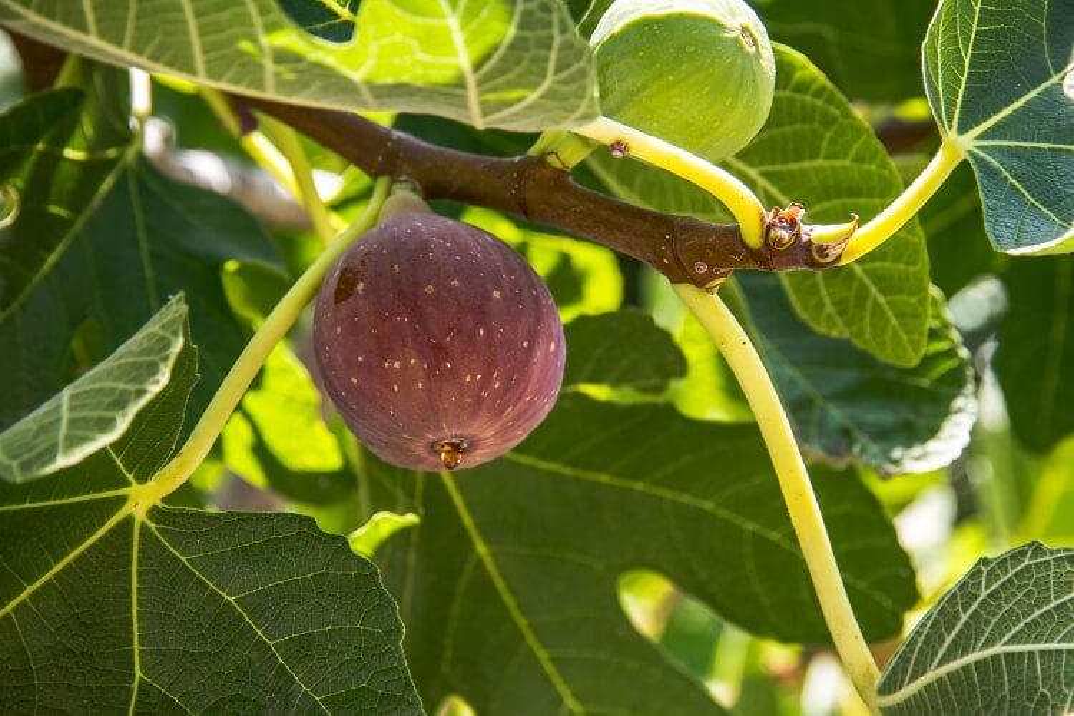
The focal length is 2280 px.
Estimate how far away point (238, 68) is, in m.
0.391
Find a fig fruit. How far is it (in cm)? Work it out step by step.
Position in the image: (437, 342)
Edge pixels: (363, 239), (511, 446)
Span in the image = √((511 - 363)² + (446 - 239)²) = 254 px
True span ≈ 4.9 cm
Depth = focal length · true span / span in the image = 2280 · 4.9 / 254 = 44.0 cm
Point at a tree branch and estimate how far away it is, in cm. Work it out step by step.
Position in the image: (546, 199)
Edge pixels: (236, 100), (834, 264)
Span in the image = √((834 - 236)² + (264 - 100)²) = 620 px
True span ≈ 12.6 cm
Depth = focal length · true span / span in the image = 2280 · 12.6 / 620 = 46.3 cm
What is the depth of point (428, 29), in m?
0.382
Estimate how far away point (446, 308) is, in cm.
43.5
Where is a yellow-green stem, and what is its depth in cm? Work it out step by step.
Position in the image: (789, 484)
Edge pixels: (700, 289), (872, 708)
Span in the image = √((872 - 700)² + (708 - 289)²) = 453 px
True span ≈ 9.1 cm
Depth = focal length · true span / span in the image = 2280 · 9.1 / 453 = 45.8 cm
